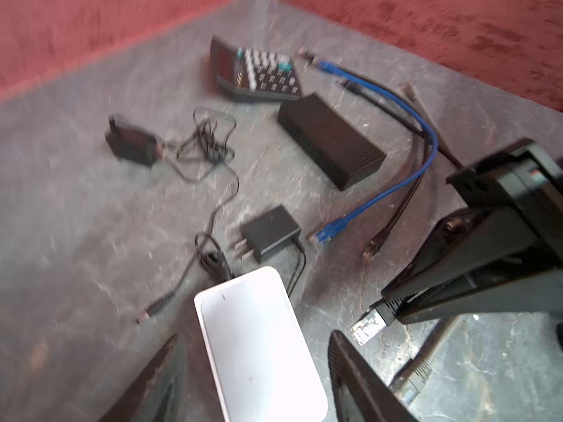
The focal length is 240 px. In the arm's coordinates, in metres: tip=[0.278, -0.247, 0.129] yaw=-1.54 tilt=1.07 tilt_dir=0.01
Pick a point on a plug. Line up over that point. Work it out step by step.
Plug: pixel (133, 144)
Where the gripper would land: (247, 364)
Offset right in the picture: about -0.132 m
Offset up in the picture: about 0.200 m
Picture right, in the arm's axes = (cos(yaw), sin(yaw)) = (cos(-1.54), sin(-1.54)) = (0.031, -1.000)
Picture up, in the arm's axes = (-sin(yaw), cos(yaw)) = (1.000, 0.031)
Move = offset right * picture right + offset up * picture up = -0.132 * (0.031, -1.000) + 0.200 * (1.000, 0.031) = (0.196, 0.138) m
Target = tip + move = (0.278, -0.247) + (0.196, 0.138) = (0.474, -0.109) m
Length of the move = sqrt(0.196^2 + 0.138^2) = 0.240 m
Lined up already (within 0.02 m)? 0.240 >= 0.02, so no
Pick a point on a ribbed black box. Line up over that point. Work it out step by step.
Ribbed black box: pixel (341, 151)
Where the gripper would land: (247, 364)
Offset right in the picture: about 0.114 m
Offset up in the picture: about 0.209 m
Picture right, in the arm's axes = (cos(yaw), sin(yaw)) = (cos(-1.54), sin(-1.54)) = (0.031, -1.000)
Picture up, in the arm's axes = (-sin(yaw), cos(yaw)) = (1.000, 0.031)
Move = offset right * picture right + offset up * picture up = 0.114 * (0.031, -1.000) + 0.209 * (1.000, 0.031) = (0.213, -0.108) m
Target = tip + move = (0.278, -0.247) + (0.213, -0.108) = (0.491, -0.355) m
Length of the move = sqrt(0.213^2 + (-0.108)^2) = 0.239 m
Lined up already (within 0.02 m)? 0.239 >= 0.02, so no
